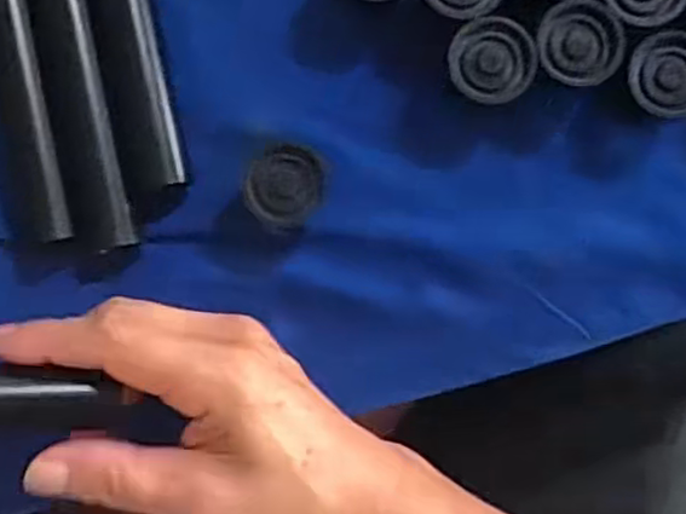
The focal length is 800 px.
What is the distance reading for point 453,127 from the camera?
13.82 inches

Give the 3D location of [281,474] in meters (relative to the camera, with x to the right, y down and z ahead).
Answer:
(-0.022, 0.077, 0.286)

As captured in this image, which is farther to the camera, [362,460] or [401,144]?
[401,144]

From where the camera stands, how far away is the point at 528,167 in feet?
1.167

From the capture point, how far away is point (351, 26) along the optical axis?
1.162 feet

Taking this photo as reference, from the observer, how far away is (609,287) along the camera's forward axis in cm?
35.9

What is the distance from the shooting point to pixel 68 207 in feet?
1.102

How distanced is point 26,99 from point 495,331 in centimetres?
22.5

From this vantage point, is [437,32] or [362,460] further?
[437,32]

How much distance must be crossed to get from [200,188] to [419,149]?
0.097 m

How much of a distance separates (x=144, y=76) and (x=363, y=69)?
95 millimetres

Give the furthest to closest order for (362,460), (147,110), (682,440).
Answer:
(682,440) → (147,110) → (362,460)

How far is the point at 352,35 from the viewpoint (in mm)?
354

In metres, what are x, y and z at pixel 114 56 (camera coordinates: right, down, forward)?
(-0.098, -0.086, 0.337)

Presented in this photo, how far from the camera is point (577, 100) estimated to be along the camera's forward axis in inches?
13.66

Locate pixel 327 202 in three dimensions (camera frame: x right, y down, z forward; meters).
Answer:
(-0.007, -0.024, 0.347)

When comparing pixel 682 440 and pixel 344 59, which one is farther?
pixel 682 440

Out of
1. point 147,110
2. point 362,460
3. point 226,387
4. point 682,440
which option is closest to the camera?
point 226,387

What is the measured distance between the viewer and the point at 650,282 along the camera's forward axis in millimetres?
358

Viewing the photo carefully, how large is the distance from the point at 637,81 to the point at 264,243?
6.56 inches

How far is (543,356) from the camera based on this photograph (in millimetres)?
356

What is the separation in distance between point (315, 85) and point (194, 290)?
0.105 meters

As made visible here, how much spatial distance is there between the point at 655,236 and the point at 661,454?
6.05 inches
